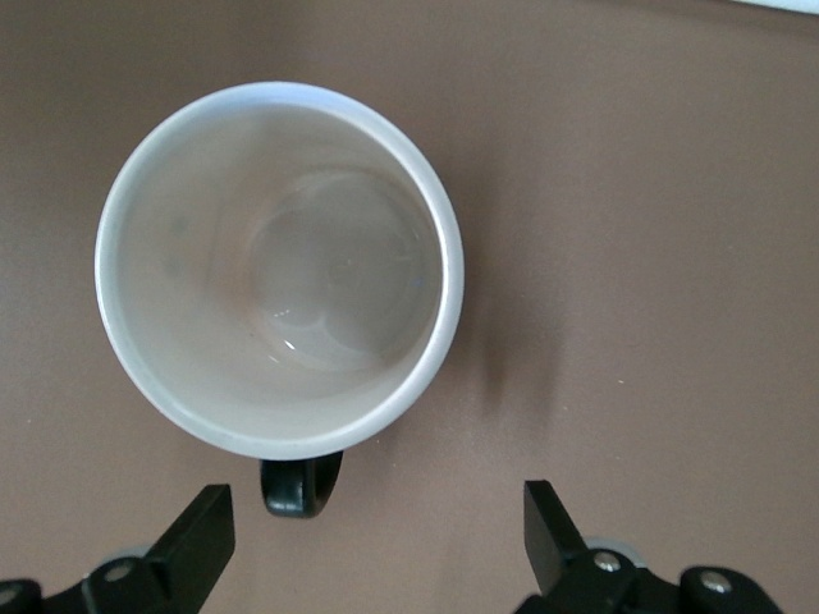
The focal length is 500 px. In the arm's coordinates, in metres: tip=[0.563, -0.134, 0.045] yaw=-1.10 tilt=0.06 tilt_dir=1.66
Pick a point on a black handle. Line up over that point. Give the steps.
Black handle: pixel (300, 485)
Where the gripper would land: (392, 440)
Offset right in the picture ~ -0.019 m
Offset up in the picture ~ 0.014 m (measured parallel to the ground, though from here the point appears below the landing spot)
Picture right, in the arm's axes = (cos(yaw), sin(yaw)) = (cos(-1.10), sin(-1.10)) = (0.454, -0.891)
Picture up, in the arm's axes = (-sin(yaw), cos(yaw)) = (0.891, 0.454)
Move = offset right * picture right + offset up * picture up = -0.019 * (0.454, -0.891) + 0.014 * (0.891, 0.454) = (0.004, 0.023) m
New position = tip + move = (0.563, -0.134) + (0.004, 0.023) = (0.567, -0.111) m
Distance to move = sqrt(0.004**2 + 0.023**2) = 0.023 m
Already lined up (within 0.02 m)? 0.023 >= 0.02, so no
